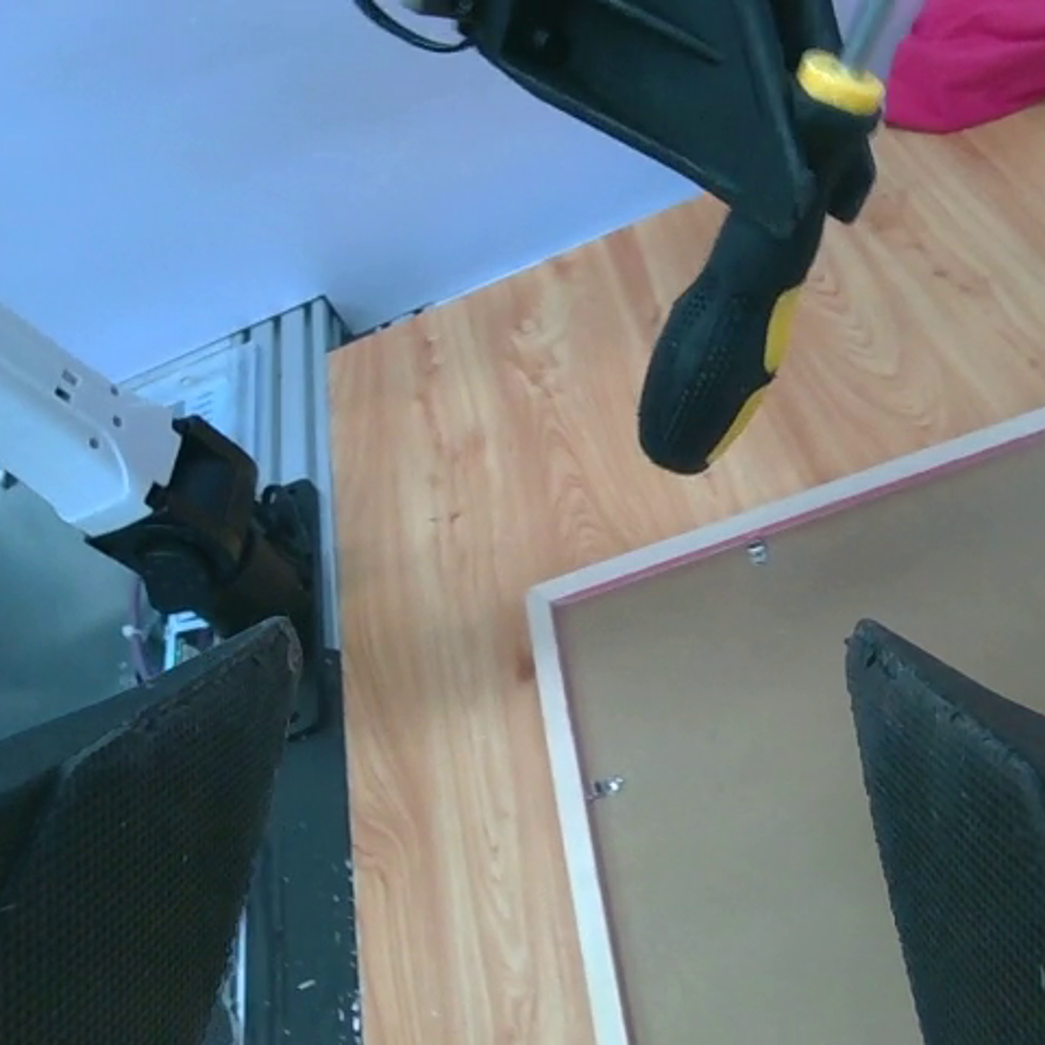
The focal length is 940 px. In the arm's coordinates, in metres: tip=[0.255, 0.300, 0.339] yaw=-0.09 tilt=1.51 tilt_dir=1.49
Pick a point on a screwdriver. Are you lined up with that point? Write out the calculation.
Screwdriver: pixel (721, 342)
Where the gripper would land if lowered vertically: (793, 998)
Error right in the picture ~ 0.027 m (as if seen from straight overhead; perspective puts the point's pixel left of the landing spot)
Error up in the picture ~ 0.082 m
Picture right, in the arm's axes = (cos(yaw), sin(yaw)) = (cos(-0.09), sin(-0.09)) = (0.996, -0.090)
Picture up, in the arm's axes = (-sin(yaw), cos(yaw)) = (0.090, 0.996)
Move = error right * picture right + error up * picture up = 0.027 * (0.996, -0.090) + 0.082 * (0.090, 0.996) = (0.034, 0.079) m
New position = tip + move = (0.255, 0.300) + (0.034, 0.079) = (0.289, 0.379) m
Length of the move = sqrt(0.034**2 + 0.079**2) = 0.086 m
Lined up (within 0.02 m)? 0.086 >= 0.02, so no
